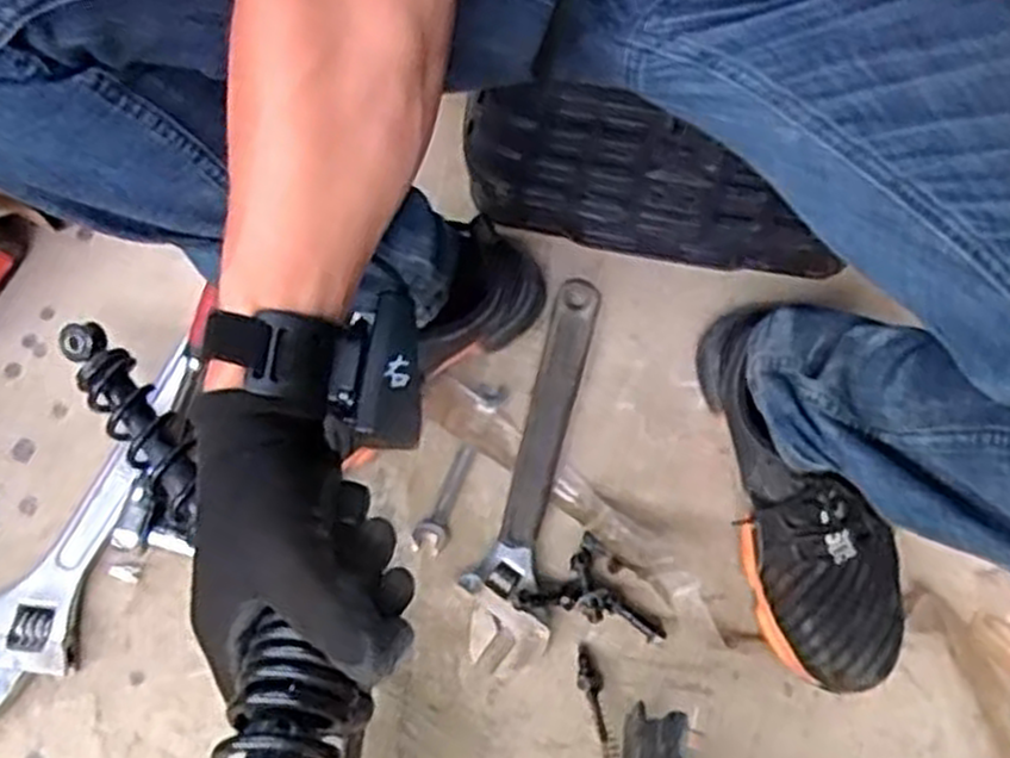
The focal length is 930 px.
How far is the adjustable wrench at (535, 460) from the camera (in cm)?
69.1
